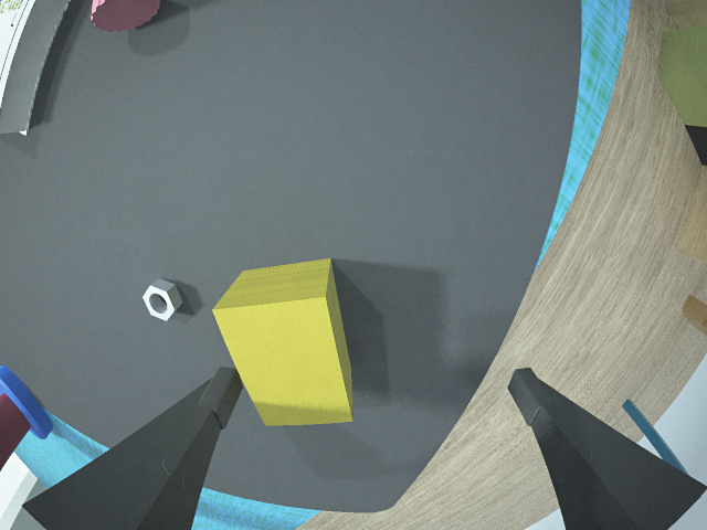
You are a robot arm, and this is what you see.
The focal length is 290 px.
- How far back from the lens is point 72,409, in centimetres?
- The depth is 13.0cm.
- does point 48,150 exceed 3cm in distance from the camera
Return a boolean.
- True
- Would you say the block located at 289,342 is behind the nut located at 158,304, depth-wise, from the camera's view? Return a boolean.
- False
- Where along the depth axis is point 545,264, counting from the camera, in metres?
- About 0.874m from the camera.
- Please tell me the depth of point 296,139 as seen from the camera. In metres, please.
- 0.077m from the camera.
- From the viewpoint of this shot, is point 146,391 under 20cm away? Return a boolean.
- True
